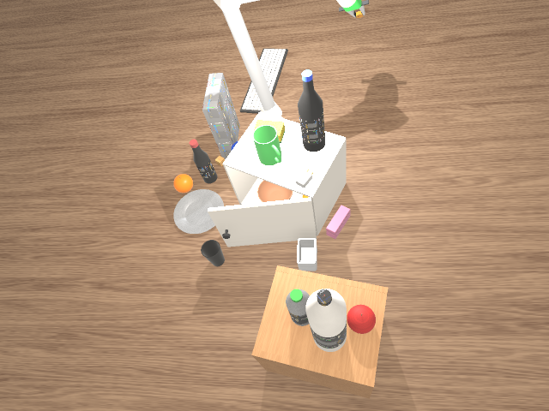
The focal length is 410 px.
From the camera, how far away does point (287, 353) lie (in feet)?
3.534

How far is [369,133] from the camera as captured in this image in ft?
5.634

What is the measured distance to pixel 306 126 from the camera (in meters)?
1.269

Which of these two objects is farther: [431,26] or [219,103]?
[431,26]

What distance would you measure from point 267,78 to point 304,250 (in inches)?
36.28

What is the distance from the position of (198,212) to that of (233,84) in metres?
0.729

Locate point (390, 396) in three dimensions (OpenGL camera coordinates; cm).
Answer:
(34.0, -55.9, -119.9)

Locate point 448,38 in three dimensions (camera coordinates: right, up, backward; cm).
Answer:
(82.4, 79.6, -194.3)

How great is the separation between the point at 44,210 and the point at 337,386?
4.616 ft

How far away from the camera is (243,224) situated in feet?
4.563

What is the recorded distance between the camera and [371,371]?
1025 millimetres

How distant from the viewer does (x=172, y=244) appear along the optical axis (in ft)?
5.180

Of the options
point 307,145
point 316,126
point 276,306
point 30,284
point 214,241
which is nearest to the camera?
point 276,306

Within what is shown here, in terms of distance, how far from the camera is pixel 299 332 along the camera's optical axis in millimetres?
1100

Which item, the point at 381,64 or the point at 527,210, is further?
the point at 381,64

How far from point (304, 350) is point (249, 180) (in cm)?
74.4

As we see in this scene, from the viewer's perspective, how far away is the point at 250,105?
6.187ft
